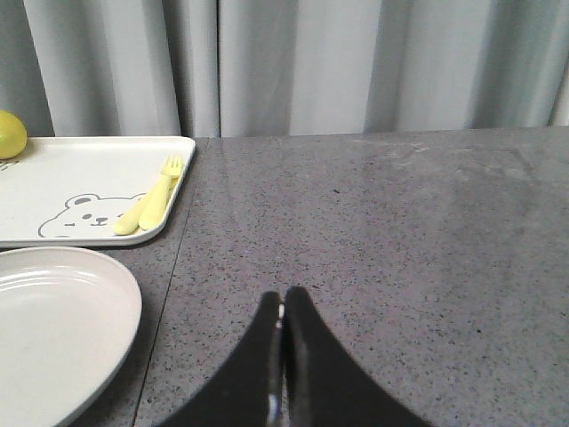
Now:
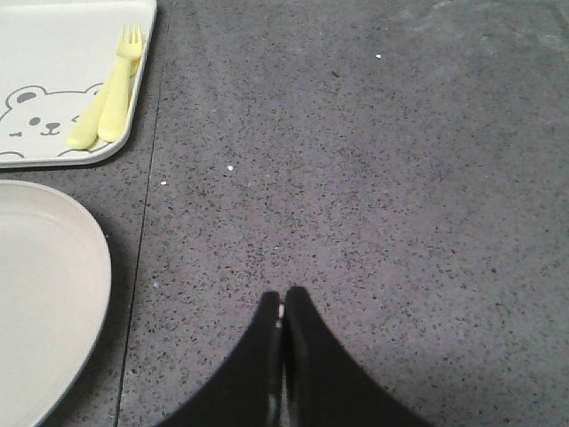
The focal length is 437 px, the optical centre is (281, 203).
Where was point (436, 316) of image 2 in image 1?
[429, 364]
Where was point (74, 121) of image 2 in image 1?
[119, 217]
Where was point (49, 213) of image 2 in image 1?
[91, 275]
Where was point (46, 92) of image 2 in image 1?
[99, 198]
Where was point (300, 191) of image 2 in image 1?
[306, 268]
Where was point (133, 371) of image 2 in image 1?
[149, 401]
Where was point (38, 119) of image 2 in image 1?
[90, 215]
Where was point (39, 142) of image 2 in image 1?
[88, 230]
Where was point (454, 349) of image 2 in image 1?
[446, 391]
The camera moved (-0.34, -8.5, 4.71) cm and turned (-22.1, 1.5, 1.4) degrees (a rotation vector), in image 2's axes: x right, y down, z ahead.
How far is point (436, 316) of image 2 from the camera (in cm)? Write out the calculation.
In image 1: (429, 364)
Lens distortion: small
With the camera's turn undone = (429, 364) rotated by (22.1, -1.5, -1.4) degrees = (410, 185)
Shift in y = 185 - 316 = -131 px
Pixels from centre = 185 - 203 = -18 px
Depth = (focal length × move down - pixels from centre × move ahead) / shift = (437 × (-8.5) - (-18) × 4.71) / (-131) = (-3714.5 - (-84.78)) / (-131) = -3629.72 / (-131) = 27.7 cm
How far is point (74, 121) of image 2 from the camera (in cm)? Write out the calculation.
In image 1: (119, 217)
Lens distortion: small
With the camera's turn undone = (119, 217) rotated by (22.1, -1.5, -1.4) degrees = (93, 45)
Shift in y = 45 - 121 = -76 px
Pixels from centre = 45 - 203 = -158 px
Depth = (focal length × move down - pixels from centre × move ahead) / shift = (437 × (-8.5) - (-158) × 4.71) / (-76) = (-3714.5 - (-744.18)) / (-76) = -2970.32 / (-76) = 39.1 cm
